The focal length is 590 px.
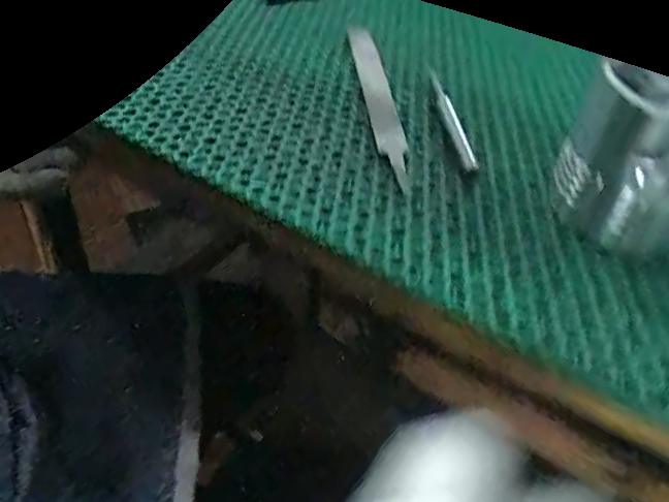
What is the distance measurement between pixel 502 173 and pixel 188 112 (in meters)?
0.21

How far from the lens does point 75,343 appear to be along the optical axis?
0.41 metres

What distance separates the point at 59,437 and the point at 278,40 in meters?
0.34

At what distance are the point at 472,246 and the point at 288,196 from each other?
0.347 feet

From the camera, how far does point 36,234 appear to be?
16.03 inches

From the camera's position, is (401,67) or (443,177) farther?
(401,67)

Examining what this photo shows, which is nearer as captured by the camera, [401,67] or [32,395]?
[32,395]

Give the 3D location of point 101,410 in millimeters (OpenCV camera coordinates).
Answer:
(-157, 108, 402)

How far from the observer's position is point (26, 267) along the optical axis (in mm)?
403

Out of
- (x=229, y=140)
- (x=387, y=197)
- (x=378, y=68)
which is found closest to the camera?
(x=387, y=197)

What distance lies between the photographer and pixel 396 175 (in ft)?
1.15

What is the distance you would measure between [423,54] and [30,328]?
1.157 ft

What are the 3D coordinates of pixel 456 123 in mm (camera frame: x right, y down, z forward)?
(79, -82, 383)

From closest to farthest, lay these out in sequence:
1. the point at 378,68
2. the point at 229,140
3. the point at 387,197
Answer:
the point at 387,197, the point at 229,140, the point at 378,68

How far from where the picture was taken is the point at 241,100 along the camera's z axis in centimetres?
41.5

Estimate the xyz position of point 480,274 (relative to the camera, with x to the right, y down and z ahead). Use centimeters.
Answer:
(7.3, 1.2, 29.7)

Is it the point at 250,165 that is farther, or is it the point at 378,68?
the point at 378,68

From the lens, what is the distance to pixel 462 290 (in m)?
0.29

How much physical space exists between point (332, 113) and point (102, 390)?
0.807 feet

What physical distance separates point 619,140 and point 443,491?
206mm

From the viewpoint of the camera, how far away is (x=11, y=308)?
39.7 cm

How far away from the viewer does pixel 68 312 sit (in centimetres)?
40.7

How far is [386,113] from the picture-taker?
1.301 ft
